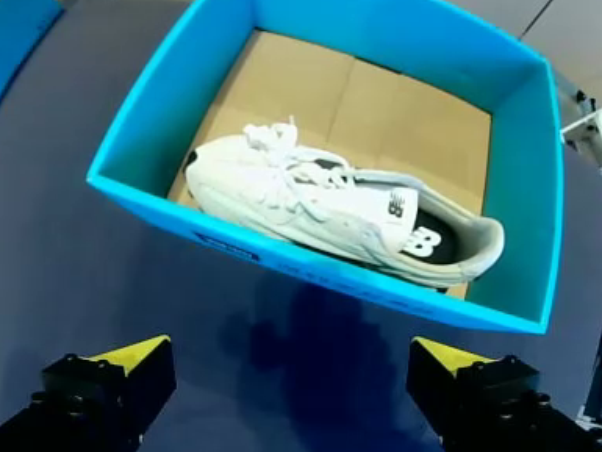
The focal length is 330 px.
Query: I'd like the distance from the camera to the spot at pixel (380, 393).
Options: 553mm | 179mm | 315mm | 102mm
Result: 315mm
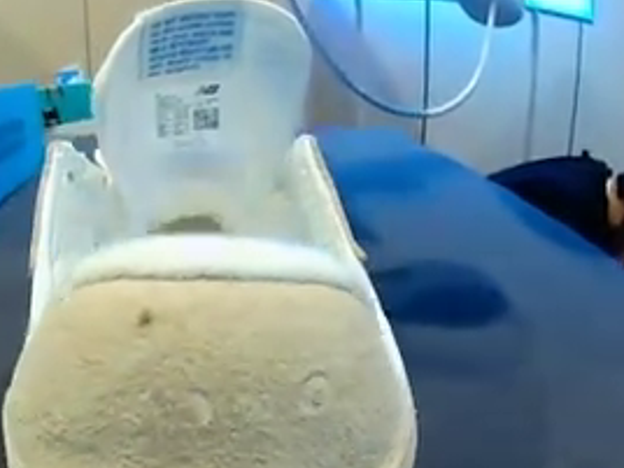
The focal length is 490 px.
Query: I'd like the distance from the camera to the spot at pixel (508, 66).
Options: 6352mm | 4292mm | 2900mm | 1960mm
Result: 1960mm
